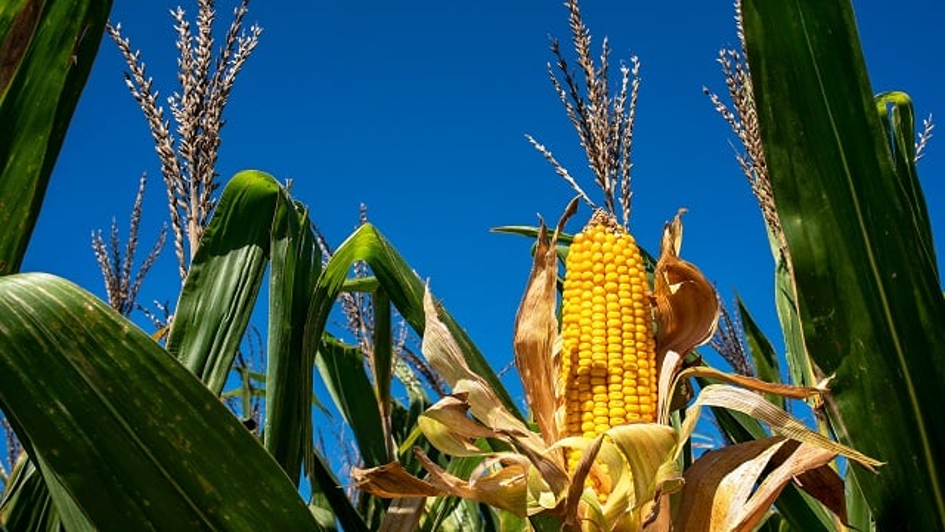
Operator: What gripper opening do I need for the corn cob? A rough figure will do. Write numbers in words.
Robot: Six centimetres
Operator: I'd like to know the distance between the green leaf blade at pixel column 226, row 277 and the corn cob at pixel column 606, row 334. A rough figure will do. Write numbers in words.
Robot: Twenty-nine centimetres
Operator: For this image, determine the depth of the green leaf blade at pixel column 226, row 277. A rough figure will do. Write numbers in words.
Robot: One hundred centimetres
